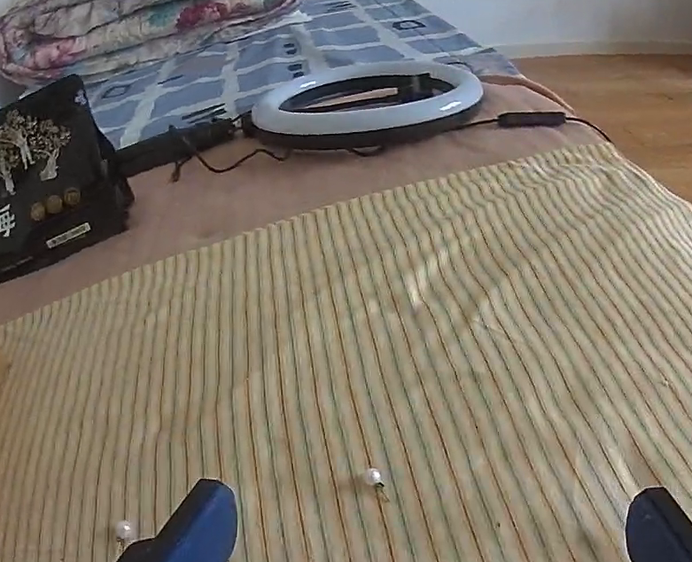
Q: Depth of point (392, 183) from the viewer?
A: 457 millimetres.
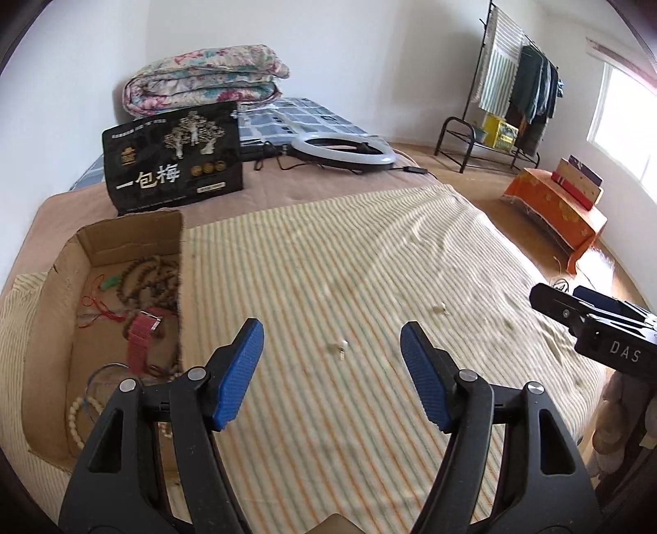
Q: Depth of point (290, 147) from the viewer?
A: 528 millimetres.
